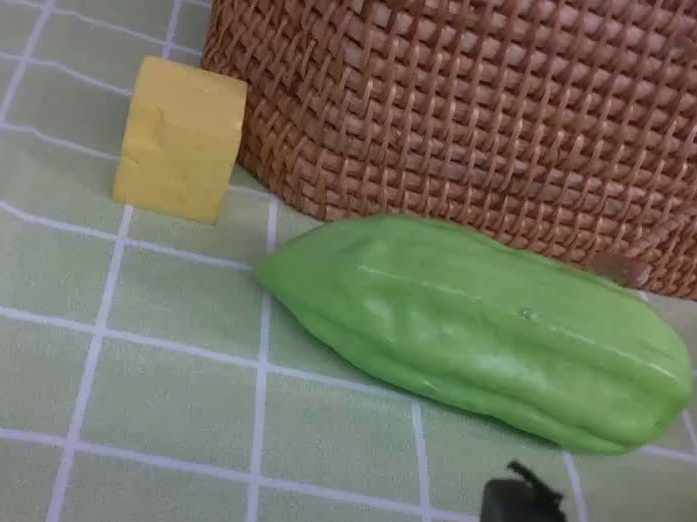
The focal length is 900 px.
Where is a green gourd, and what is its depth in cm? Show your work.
Pixel: (477, 328)
Edge pixels: (275, 251), (689, 401)
Span in the image = √((689 - 275)² + (401 - 251)²) = 440 px
Actual span ≈ 12.2 cm
Distance from the camera = focal length × actual span / span in the image = 900 × 12.2 / 440 = 25.0 cm
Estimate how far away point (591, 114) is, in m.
0.281
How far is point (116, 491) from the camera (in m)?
0.217
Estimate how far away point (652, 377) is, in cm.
24.6
